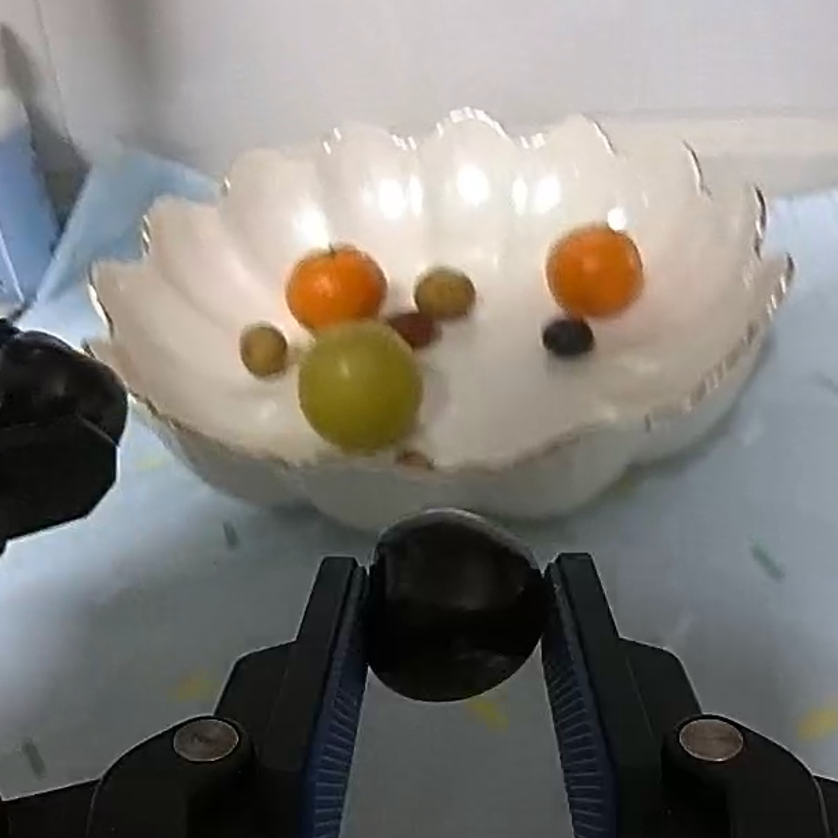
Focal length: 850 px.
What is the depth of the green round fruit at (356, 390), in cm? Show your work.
Physical size ~ 4.8 cm
Edges: (297, 395), (423, 385)
Size in the image = sqrt((423 - 297)**2 + (395 - 385)**2) = 126 px
Depth = focal length * physical size / size in the image = 850 * 4.8 / 126 = 32.4 cm
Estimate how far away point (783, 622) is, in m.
0.247
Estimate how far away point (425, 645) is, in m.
0.113
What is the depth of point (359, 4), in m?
0.431
